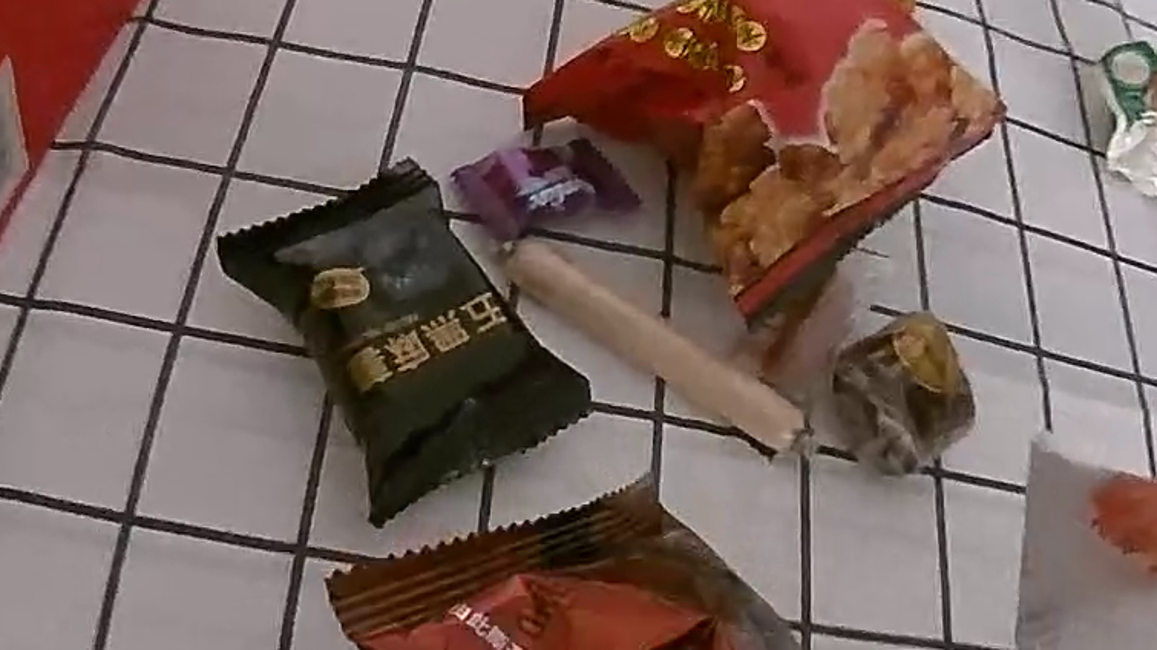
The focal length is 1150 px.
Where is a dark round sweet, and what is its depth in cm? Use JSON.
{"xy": [903, 390], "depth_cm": 25.7}
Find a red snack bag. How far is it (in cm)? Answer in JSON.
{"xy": [788, 114], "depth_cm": 24.7}
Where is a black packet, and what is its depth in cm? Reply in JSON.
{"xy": [405, 336], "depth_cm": 22.6}
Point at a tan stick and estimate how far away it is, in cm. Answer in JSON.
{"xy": [650, 344], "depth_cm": 26.6}
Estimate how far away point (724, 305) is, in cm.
28.5
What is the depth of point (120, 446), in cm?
22.4
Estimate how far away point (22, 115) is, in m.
0.22
